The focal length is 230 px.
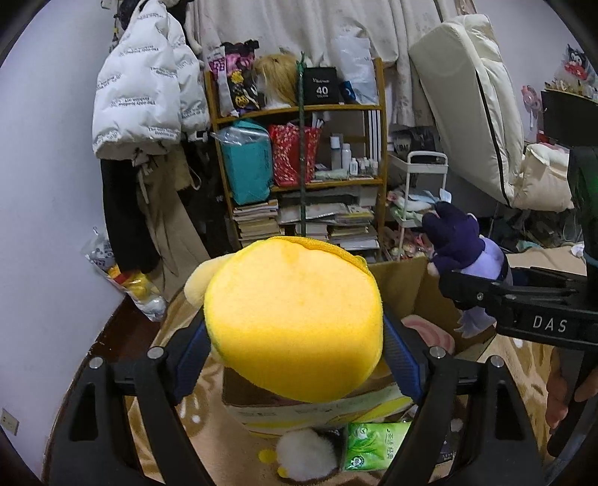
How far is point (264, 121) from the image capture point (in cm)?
83.5

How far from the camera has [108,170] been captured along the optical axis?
1.939ft

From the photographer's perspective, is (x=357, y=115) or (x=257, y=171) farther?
(x=357, y=115)

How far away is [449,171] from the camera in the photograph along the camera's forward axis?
3.644 feet

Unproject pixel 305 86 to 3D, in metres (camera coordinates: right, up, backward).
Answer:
(0.038, 0.606, -0.740)

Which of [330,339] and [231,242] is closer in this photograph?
[330,339]

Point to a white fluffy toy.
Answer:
[307, 460]

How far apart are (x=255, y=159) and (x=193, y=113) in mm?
295

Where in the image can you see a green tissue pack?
(374, 445)

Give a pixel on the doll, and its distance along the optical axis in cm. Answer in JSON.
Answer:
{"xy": [464, 243], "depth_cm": 12.5}

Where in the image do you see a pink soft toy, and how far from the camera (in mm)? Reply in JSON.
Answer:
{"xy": [430, 333], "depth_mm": 205}

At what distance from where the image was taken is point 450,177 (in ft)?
3.709

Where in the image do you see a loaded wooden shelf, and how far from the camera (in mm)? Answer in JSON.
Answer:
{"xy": [299, 176], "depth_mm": 898}

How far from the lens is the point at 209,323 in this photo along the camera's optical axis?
86 mm

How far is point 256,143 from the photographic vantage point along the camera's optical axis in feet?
2.557

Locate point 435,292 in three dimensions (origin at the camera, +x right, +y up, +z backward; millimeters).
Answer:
(178, -63, -250)

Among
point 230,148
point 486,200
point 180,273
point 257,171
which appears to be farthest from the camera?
point 486,200

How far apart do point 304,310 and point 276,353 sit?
21 millimetres

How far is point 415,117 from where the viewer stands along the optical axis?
3.042 ft

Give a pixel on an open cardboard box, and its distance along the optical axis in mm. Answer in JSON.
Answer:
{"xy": [396, 284], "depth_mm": 274}

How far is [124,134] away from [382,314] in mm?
637

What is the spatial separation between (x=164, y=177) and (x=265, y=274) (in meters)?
0.880

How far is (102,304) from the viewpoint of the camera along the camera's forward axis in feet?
2.473
